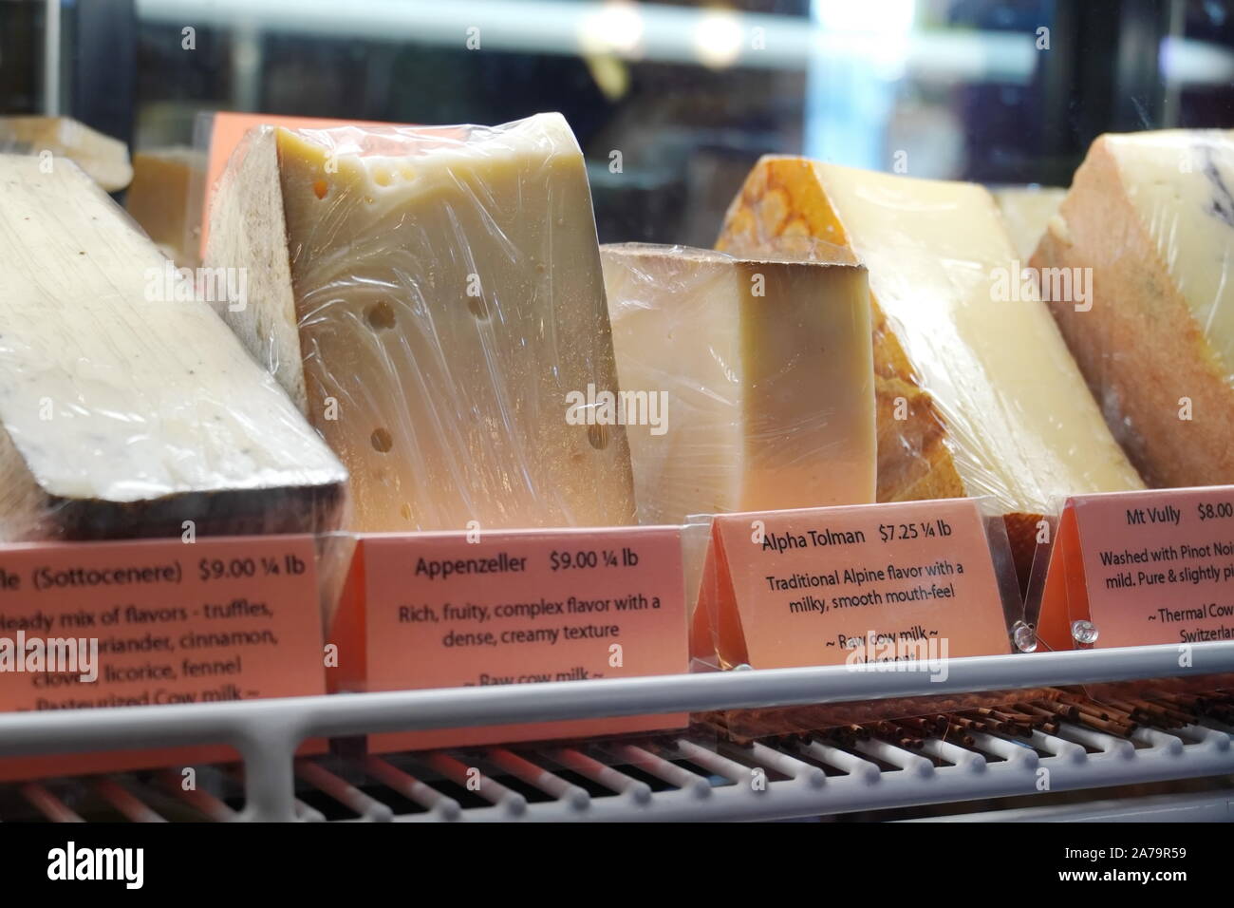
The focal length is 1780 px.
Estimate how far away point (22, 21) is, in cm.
63.0
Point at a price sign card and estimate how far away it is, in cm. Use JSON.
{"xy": [513, 617], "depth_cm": 43.6}
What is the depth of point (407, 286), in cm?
49.9
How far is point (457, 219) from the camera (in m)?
0.507
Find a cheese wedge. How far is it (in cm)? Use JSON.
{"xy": [436, 317], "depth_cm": 50.1}
